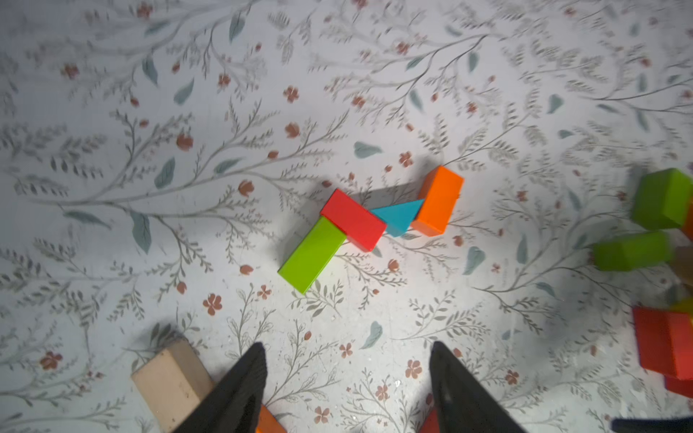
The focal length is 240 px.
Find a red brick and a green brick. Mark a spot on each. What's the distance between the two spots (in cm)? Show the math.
Red brick: pixel (353, 218), depth: about 22.3 cm
Green brick: pixel (311, 255), depth: about 21.2 cm
Gap across the image: about 4.7 cm
Depth gap = 22.3 - 21.2 = 1.1 cm
Total distance = sqrt(gap across the image^2 + depth gap^2) = sqrt(4.7^2 + 1.1^2) = 4.8 cm
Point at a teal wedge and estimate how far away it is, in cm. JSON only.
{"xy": [397, 218], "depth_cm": 22.7}
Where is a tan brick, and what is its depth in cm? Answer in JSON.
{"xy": [171, 379], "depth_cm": 18.3}
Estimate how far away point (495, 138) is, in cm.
29.0
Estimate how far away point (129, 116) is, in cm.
23.8
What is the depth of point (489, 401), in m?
0.066
